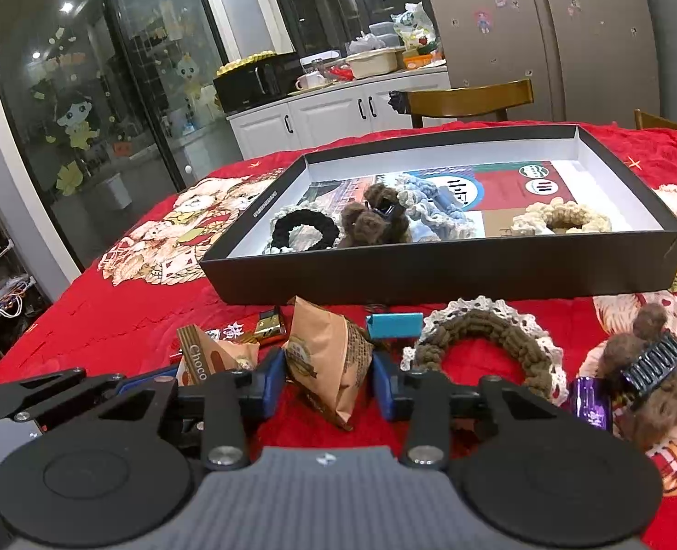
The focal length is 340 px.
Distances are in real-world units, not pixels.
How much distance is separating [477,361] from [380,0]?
2258 mm

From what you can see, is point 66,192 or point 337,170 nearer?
point 337,170

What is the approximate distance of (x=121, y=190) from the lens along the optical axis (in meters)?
1.489

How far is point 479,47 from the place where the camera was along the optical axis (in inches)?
38.91

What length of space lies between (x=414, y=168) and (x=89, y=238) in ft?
5.286

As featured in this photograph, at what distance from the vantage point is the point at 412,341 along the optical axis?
17.1 cm

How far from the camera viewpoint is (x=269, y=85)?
1.736 m

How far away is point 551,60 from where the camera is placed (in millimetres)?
901

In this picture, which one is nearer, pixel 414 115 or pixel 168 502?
pixel 168 502

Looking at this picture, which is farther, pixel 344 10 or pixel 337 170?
pixel 344 10

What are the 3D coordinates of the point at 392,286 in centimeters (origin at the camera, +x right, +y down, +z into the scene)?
(3.1, 0.7, 19.7)

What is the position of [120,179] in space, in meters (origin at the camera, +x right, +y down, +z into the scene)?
(-1.128, -0.501, 1.477)

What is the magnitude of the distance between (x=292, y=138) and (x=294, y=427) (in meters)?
1.975

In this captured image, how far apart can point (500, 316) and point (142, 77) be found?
2.089m

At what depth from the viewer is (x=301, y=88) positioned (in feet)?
5.981

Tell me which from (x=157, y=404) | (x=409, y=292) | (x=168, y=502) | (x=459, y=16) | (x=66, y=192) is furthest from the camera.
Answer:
(x=66, y=192)

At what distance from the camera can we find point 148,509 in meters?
0.037

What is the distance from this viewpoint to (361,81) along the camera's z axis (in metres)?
1.574

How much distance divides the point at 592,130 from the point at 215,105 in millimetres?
2239

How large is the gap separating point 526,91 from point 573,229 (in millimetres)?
871

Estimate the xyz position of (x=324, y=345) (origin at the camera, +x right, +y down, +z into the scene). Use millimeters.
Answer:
(-5, 28, 132)

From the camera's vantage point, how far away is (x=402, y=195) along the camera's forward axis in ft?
0.674

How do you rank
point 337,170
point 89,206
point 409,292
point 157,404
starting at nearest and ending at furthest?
point 157,404 → point 409,292 → point 337,170 → point 89,206
